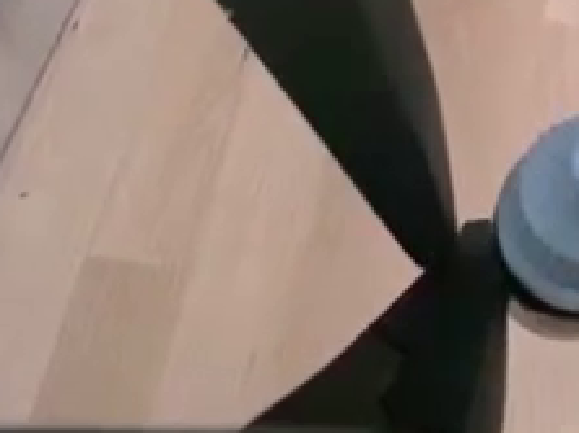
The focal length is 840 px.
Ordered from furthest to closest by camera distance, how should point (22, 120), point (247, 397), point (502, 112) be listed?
point (22, 120) → point (502, 112) → point (247, 397)

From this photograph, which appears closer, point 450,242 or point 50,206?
point 450,242

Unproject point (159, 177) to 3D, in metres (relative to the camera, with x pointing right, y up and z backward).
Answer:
(-0.057, 0.019, -0.411)

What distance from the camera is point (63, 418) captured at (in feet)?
1.236

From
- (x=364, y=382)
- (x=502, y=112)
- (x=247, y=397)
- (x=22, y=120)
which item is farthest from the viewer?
(x=22, y=120)

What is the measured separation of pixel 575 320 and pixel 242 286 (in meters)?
0.300

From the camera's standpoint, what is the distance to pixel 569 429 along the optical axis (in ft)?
1.139

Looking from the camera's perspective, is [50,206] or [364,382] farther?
[50,206]

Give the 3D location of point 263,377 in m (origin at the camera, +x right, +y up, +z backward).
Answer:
(-0.009, -0.067, -0.372)

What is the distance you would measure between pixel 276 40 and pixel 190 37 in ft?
1.228

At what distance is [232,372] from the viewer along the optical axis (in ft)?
1.229

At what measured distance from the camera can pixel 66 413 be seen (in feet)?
1.239

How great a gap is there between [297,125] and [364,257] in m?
0.075

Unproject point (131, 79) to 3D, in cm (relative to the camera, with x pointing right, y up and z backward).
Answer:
(-7.5, 6.8, -43.2)

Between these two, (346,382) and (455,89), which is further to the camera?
(455,89)

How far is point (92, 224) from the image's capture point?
1.335 feet

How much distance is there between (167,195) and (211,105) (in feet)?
0.163

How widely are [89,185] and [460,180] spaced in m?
0.171

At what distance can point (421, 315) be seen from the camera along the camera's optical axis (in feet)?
0.264

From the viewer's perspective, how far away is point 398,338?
0.251 ft

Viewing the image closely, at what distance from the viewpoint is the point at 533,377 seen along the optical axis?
14.04 inches

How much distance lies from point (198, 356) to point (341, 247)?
76 mm

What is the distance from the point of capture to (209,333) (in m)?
0.382
